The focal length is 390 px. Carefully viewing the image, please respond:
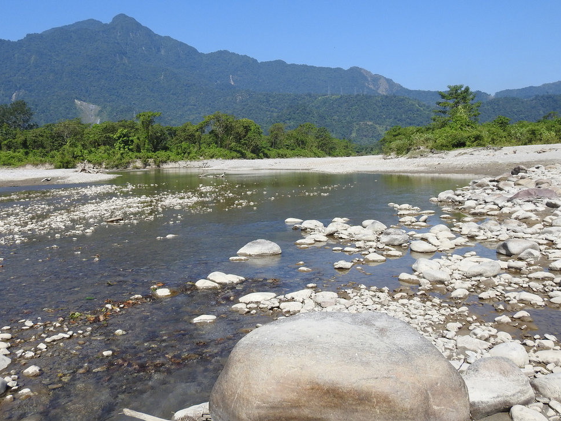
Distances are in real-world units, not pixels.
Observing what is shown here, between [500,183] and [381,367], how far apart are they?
20.9m

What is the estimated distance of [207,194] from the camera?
26574 mm

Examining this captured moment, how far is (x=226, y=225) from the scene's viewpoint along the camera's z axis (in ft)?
49.6

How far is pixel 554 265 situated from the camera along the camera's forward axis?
8.04 metres

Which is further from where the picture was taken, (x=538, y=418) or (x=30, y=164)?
(x=30, y=164)

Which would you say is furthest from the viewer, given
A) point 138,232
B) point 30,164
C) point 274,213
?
point 30,164

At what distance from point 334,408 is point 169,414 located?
76.3 inches

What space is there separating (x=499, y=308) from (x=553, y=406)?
2800 millimetres

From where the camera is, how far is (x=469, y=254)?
30.6 ft

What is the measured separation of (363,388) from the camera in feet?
11.1

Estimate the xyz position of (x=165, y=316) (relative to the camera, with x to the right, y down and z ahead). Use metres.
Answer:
(-1.97, 1.83, 6.81)

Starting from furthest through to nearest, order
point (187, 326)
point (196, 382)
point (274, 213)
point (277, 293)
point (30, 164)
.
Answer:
point (30, 164), point (274, 213), point (277, 293), point (187, 326), point (196, 382)

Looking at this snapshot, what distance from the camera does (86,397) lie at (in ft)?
15.3

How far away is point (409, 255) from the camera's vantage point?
10059mm

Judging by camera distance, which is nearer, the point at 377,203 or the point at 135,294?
the point at 135,294

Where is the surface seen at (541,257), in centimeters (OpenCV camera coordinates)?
(600, 108, 894)

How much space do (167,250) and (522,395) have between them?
945 cm

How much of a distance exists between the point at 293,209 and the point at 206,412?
14639 mm

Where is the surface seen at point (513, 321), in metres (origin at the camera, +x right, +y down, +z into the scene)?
(3.61, 1.72, 6.03)

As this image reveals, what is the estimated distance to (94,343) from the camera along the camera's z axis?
592 centimetres

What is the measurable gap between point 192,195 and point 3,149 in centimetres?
5954

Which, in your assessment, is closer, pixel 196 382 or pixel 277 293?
pixel 196 382

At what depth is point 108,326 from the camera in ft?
21.3
